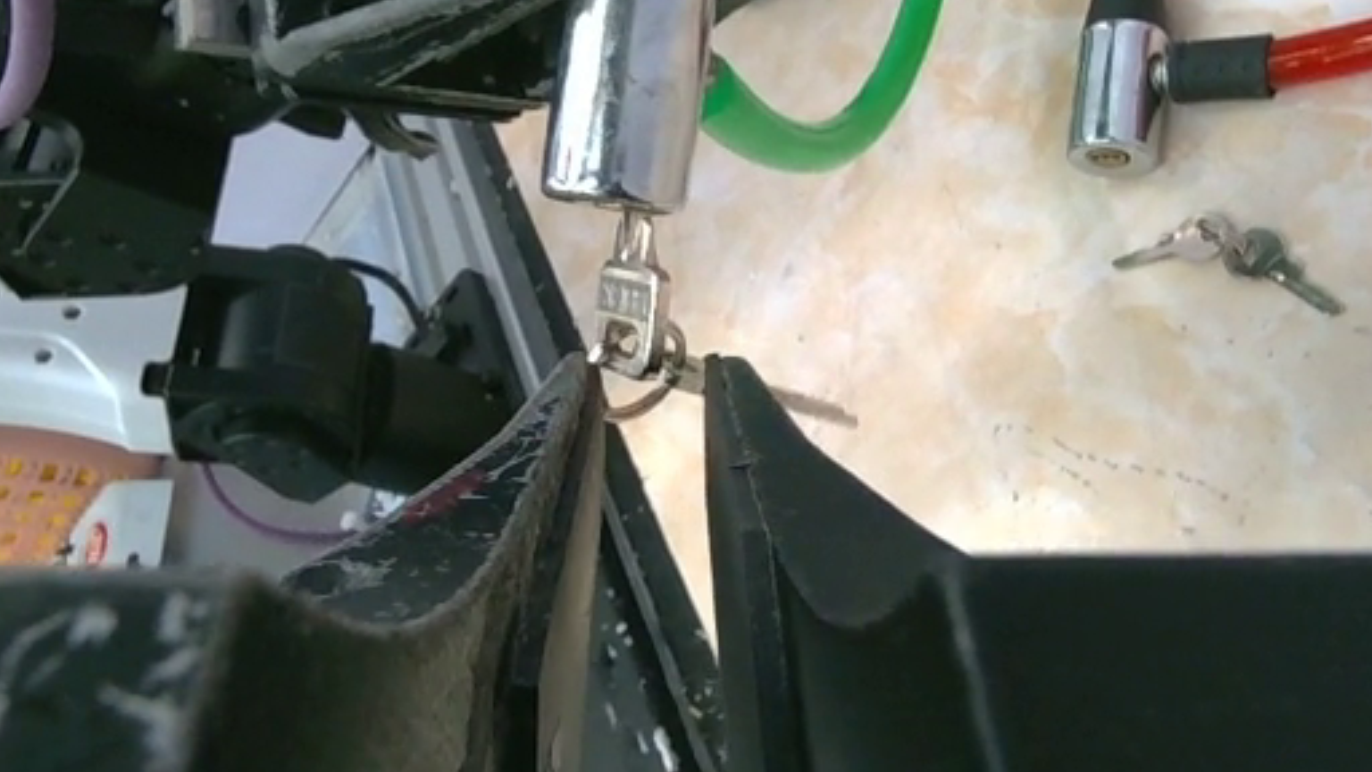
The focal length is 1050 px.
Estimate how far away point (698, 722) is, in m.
0.35
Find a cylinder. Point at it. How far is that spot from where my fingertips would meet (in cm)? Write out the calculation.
Where the fingertips would meet: pixel (659, 374), depth ≈ 14.9 cm
Cylinder: pixel (636, 46), depth ≈ 14.5 cm
Forward = object depth - fingertip depth = 14.5 - 14.9 = -0.4 cm
Right of the fingertips ≈ -0.3 cm
Down from the fingertips ≈ -4.5 cm
Distance = √(forward² + right² + down²) = √((-0.4)² + (-0.3)² + (-4.5)²) = 4.5 cm
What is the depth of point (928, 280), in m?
0.35
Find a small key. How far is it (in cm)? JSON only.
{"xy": [1260, 261], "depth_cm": 26.8}
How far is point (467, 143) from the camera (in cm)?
63.6
